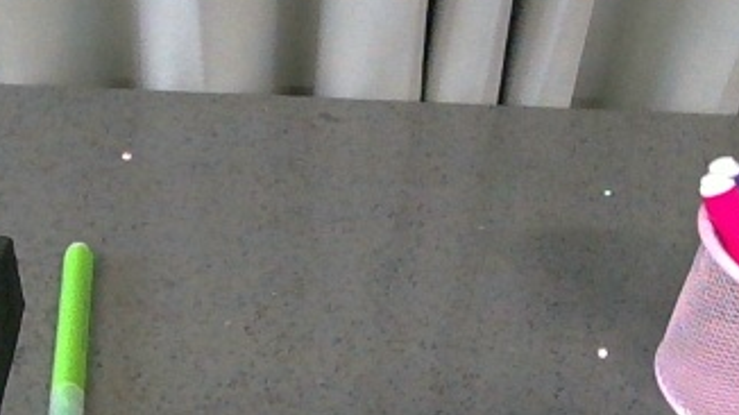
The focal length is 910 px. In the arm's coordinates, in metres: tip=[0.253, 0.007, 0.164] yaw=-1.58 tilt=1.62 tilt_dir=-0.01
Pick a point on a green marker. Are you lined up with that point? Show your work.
Green marker: at (71, 348)
Spot straight below the gripper: below the picture
Error right in the picture ≈ -0.109 m
Error up in the picture ≈ 0.250 m
Picture right, in the arm's axes = (cos(yaw), sin(yaw)) = (cos(-1.58), sin(-1.58)) = (-0.009, -1.000)
Picture up, in the arm's axes = (-sin(yaw), cos(yaw)) = (1.000, -0.009)
Move = error right × picture right + error up × picture up = -0.109 × (-0.009, -1.000) + 0.250 × (1.000, -0.009) = (0.251, 0.107) m
Target = tip + move = (0.253, 0.007) + (0.251, 0.107) = (0.504, 0.114) m
Distance to move = √(0.251² + 0.107²) = 0.273 m
Lined up (within 0.02 m)? 0.273 ≥ 0.02, so no
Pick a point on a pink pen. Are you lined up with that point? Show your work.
Pink pen: at (726, 205)
Spot straight below the gripper: below the picture
Error right in the picture ≈ 0.189 m
Error up in the picture ≈ 0.252 m
Picture right, in the arm's axes = (cos(yaw), sin(yaw)) = (cos(-1.58), sin(-1.58)) = (-0.009, -1.000)
Picture up, in the arm's axes = (-sin(yaw), cos(yaw)) = (1.000, -0.009)
Move = error right × picture right + error up × picture up = 0.189 × (-0.009, -1.000) + 0.252 × (1.000, -0.009) = (0.250, -0.191) m
Target = tip + move = (0.253, 0.007) + (0.250, -0.191) = (0.503, -0.184) m
Distance to move = √(0.250² + (-0.191)²) = 0.315 m
Lined up (within 0.02 m)? 0.315 ≥ 0.02, so no
